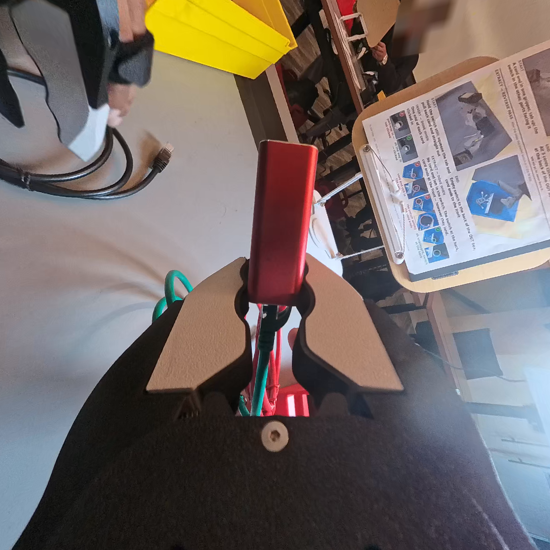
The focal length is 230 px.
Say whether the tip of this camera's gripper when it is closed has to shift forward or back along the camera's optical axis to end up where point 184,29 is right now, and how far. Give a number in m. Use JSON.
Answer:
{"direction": "forward", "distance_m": 0.145}

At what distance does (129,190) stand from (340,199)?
6.712ft

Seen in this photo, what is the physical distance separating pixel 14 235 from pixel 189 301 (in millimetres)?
172

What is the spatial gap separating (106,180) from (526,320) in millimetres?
4704

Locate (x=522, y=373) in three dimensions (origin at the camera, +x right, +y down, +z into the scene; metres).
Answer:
(3.543, 1.411, 3.309)

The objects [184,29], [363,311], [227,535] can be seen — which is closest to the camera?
[227,535]

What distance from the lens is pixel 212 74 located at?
38.5cm

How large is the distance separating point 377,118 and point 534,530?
656.0 centimetres

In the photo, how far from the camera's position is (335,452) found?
1.86 inches

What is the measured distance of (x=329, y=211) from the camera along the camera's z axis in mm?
1970

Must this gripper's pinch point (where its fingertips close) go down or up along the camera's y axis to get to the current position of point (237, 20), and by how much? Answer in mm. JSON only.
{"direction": "up", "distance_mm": 335}

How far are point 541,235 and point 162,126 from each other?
1.845 ft

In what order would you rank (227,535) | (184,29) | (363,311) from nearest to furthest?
(227,535)
(363,311)
(184,29)

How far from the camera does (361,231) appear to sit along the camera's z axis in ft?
7.771

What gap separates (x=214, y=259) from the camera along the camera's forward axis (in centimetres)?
29.6

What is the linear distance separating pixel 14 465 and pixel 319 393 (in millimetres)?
202

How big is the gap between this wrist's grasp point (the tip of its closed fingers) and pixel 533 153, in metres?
0.474

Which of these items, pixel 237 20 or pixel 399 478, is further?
pixel 237 20

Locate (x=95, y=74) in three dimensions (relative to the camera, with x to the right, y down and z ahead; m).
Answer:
(-0.092, -0.103, 0.118)

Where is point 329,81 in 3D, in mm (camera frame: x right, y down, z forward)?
(374, -1329, 1583)

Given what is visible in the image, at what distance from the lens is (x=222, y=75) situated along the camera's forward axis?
405 millimetres

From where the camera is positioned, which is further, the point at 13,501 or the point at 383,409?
the point at 13,501

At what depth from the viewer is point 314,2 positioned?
156.8cm

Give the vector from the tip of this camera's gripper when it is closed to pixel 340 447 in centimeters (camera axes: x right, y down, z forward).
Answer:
(1.4, 4.4, -9.6)

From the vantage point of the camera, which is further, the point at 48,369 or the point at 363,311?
the point at 48,369

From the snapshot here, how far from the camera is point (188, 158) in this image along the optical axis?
304 mm

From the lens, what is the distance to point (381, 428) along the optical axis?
0.051 metres
